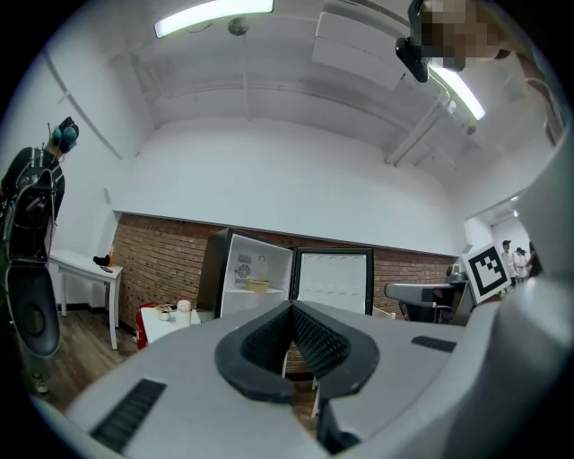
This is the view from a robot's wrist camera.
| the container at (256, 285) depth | 1.9 feet |
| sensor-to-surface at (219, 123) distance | 5.1 feet |
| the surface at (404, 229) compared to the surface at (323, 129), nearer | the surface at (404, 229) |
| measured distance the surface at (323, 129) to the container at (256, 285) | 7.3 feet |
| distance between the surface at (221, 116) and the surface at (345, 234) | 7.9 feet |
